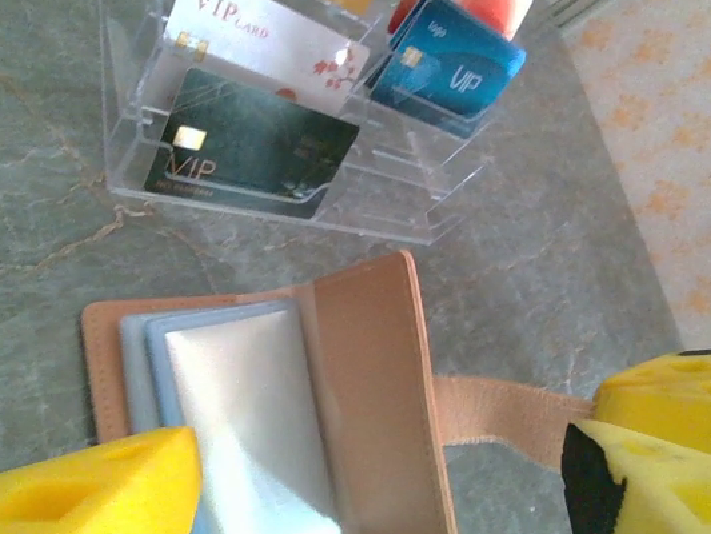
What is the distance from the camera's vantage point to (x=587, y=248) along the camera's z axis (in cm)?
52.1

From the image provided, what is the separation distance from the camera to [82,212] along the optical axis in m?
0.19

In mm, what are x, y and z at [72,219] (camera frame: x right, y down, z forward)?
(-102, -17, 191)

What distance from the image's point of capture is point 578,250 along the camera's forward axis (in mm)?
503

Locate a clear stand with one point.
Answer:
(392, 202)

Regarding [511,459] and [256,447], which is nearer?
[256,447]

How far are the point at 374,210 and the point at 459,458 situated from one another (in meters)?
0.15

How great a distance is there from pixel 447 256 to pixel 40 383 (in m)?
0.24

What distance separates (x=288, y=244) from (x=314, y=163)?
41mm

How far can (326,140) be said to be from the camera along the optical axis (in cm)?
23.9

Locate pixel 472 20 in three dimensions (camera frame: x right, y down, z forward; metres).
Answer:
(0.058, -0.122, 0.255)

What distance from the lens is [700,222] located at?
2.169 ft

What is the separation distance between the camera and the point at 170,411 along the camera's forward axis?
0.17m

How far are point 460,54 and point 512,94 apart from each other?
296 mm

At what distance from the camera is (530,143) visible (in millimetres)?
517

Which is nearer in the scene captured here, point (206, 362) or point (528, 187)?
point (206, 362)

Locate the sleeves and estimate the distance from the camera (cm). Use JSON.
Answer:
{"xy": [239, 430], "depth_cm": 18.3}

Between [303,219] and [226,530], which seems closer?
[226,530]

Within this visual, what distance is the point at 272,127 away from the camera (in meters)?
0.22
